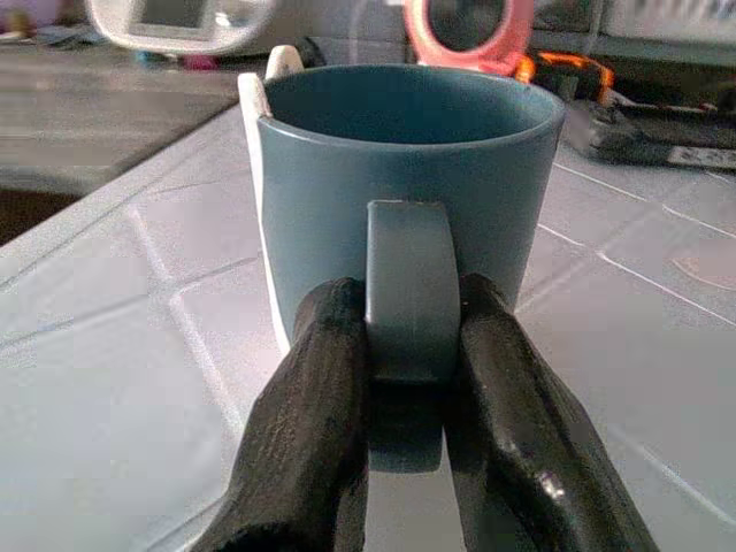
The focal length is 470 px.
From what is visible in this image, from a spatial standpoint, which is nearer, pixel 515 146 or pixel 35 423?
pixel 515 146

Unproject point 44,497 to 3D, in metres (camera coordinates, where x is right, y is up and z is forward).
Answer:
(-0.079, -0.056, 0.115)

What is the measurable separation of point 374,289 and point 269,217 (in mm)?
52

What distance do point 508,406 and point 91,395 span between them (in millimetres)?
133

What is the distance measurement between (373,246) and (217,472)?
8.2 centimetres

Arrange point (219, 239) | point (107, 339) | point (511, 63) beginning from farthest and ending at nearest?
1. point (511, 63)
2. point (219, 239)
3. point (107, 339)

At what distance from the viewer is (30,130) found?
36.2 cm

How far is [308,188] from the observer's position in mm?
98

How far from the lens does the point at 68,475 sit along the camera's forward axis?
120 mm

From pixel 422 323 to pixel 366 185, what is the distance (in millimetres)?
32

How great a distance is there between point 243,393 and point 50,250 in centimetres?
13.3

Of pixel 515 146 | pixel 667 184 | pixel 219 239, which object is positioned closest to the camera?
pixel 515 146

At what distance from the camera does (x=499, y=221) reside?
0.106 meters

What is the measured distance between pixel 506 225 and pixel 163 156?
0.956 ft

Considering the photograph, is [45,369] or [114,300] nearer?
[45,369]

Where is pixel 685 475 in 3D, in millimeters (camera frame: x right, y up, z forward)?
(93, -60, 134)

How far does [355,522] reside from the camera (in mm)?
62

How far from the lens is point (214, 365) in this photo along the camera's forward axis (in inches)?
6.16

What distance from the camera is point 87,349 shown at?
0.159 meters

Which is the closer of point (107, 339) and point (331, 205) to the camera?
point (331, 205)

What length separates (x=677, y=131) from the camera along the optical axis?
0.380 metres

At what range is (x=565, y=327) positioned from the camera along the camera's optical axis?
0.190m

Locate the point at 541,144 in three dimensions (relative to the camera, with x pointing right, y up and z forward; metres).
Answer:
(0.039, 0.028, 0.103)
